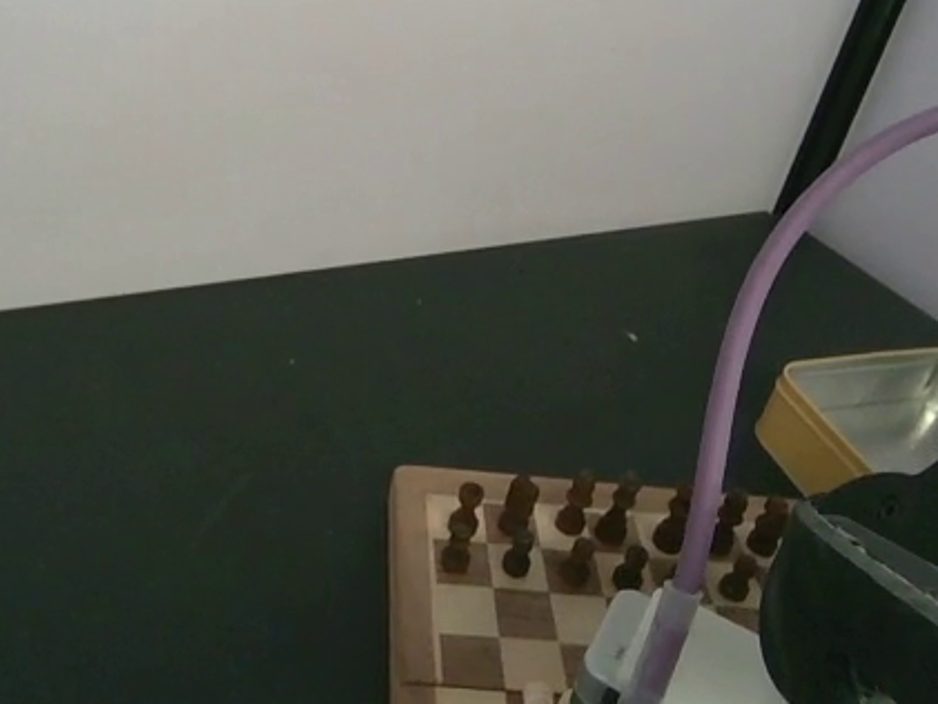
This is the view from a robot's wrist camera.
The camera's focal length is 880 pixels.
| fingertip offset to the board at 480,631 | right by 51 millimeters, down by 289 millimeters, forward by 245 millimeters |
